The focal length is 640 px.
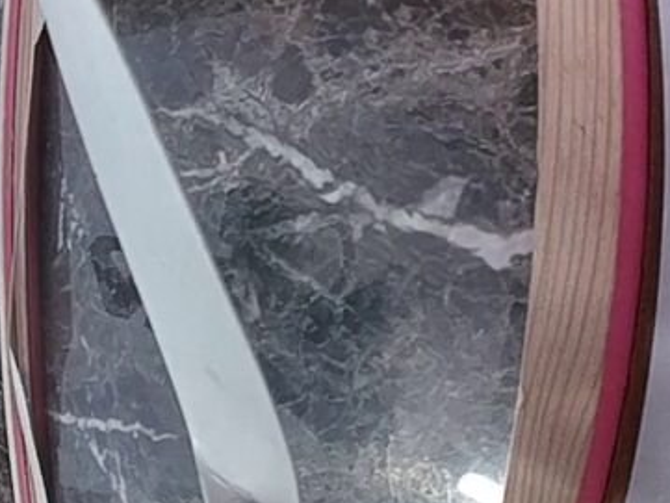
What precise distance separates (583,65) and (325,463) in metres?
0.12

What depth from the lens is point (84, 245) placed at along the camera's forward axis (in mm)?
278

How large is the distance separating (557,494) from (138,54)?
0.690 ft

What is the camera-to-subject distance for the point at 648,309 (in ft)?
0.33

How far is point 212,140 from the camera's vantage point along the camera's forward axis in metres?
0.20

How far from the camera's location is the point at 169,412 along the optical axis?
0.23 m

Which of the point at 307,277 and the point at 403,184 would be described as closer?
the point at 403,184

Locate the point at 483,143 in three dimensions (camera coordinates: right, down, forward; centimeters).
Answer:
(3.1, -2.2, 12.8)

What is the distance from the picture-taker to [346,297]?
0.16 m

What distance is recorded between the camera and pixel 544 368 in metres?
0.10

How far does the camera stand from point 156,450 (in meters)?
0.24

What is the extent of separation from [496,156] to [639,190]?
0.119ft

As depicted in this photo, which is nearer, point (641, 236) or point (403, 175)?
point (641, 236)

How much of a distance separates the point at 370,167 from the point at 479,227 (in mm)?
33

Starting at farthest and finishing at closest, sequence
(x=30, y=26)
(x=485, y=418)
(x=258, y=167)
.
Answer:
(x=30, y=26)
(x=258, y=167)
(x=485, y=418)

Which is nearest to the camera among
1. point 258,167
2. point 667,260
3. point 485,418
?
point 667,260

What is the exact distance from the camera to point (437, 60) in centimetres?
13.5

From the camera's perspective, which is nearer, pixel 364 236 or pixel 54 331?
pixel 364 236

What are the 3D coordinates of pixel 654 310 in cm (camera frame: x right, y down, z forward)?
(5.5, 1.0, 10.0)

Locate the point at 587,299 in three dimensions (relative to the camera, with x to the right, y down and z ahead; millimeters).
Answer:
(40, 8, 95)

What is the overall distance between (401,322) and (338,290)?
0.02 m

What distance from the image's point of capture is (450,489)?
13.8 centimetres

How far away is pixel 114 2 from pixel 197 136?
9.4cm
